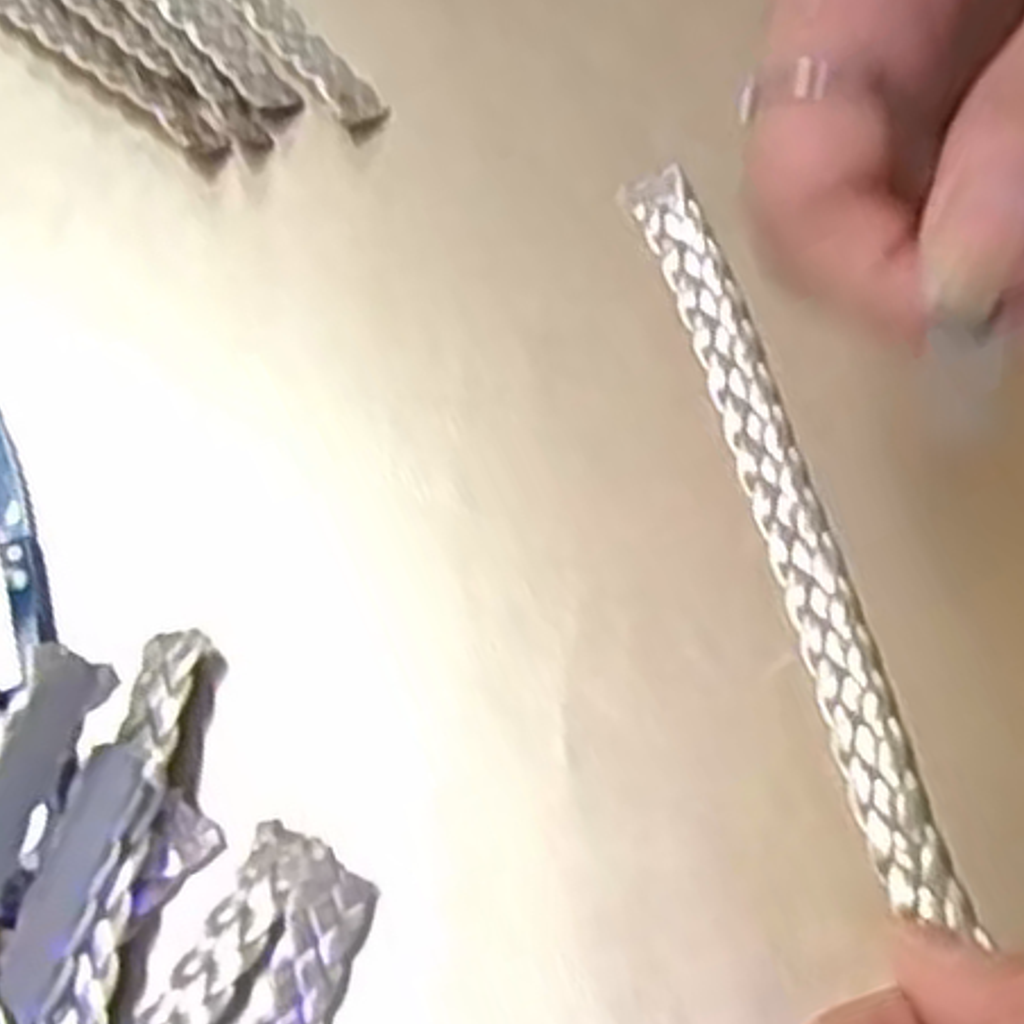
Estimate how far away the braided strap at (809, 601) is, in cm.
28.9
